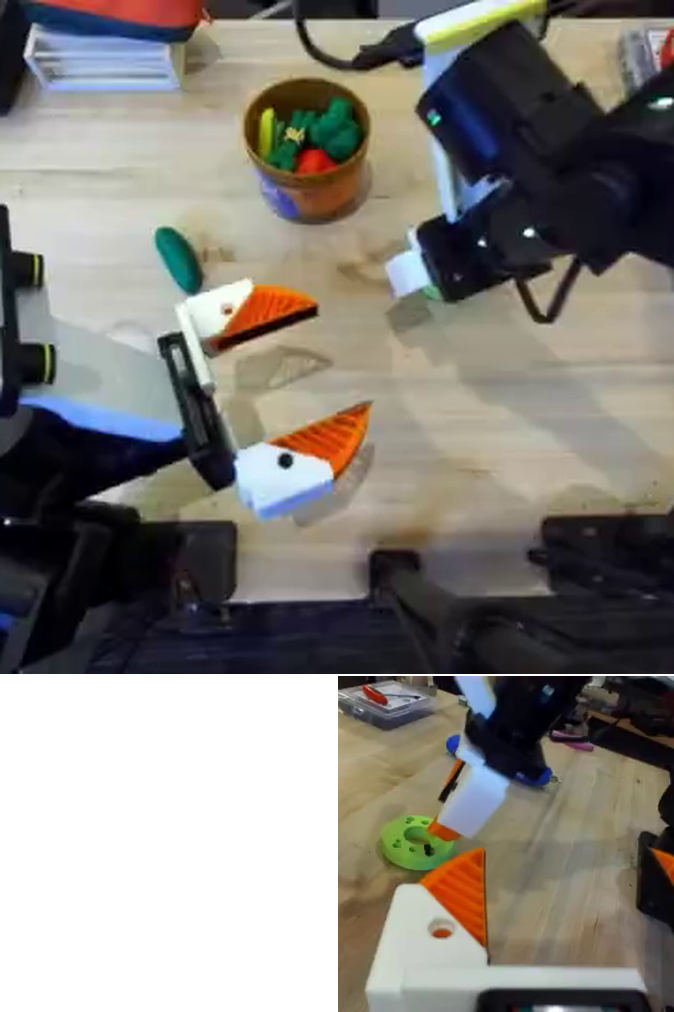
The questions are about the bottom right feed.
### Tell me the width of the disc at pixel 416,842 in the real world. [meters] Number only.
0.087

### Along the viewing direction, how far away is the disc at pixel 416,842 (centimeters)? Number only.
42.9

